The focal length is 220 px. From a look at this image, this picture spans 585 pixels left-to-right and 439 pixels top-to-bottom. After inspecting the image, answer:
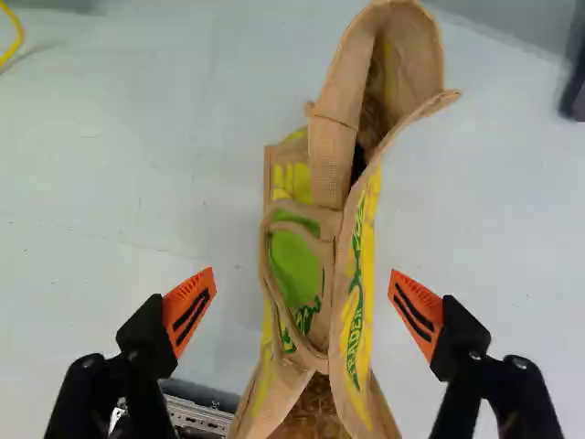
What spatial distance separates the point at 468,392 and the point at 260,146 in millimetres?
454

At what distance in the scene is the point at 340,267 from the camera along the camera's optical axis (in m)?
0.197

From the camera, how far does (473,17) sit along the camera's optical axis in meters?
0.400

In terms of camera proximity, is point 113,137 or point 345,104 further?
point 113,137

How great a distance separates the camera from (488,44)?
0.410m

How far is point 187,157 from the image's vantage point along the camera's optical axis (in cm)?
44.9

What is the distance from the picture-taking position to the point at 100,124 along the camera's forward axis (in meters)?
0.433

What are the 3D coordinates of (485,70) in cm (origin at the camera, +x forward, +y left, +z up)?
(42.0, -36.7, 31.5)

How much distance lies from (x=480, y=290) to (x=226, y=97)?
2.319 feet

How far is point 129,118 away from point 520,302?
0.971 m

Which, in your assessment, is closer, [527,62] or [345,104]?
[345,104]

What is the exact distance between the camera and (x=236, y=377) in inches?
21.57

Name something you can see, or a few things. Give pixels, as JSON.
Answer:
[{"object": "bag", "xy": [364, 274]}]

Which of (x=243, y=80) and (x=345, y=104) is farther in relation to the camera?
(x=243, y=80)

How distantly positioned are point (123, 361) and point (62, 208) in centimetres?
58.2

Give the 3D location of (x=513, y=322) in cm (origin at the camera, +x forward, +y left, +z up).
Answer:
(52.9, -52.7, -23.1)

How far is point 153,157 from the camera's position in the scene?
44.8cm

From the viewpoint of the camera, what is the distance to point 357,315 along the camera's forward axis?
0.281 m
